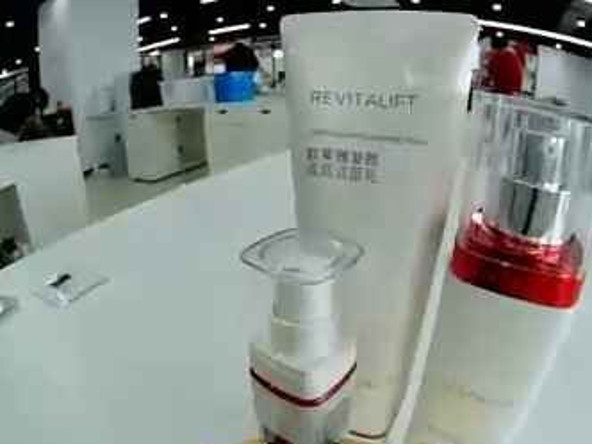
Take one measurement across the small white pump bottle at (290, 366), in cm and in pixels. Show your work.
Actual size ~ 3.0 cm
Edges: (250, 365), (355, 369)
Size in the image = sqrt((355 - 250)**2 + (369 - 365)**2) = 105 px
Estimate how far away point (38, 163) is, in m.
1.423
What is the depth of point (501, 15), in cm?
397.1
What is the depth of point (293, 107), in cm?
10.5
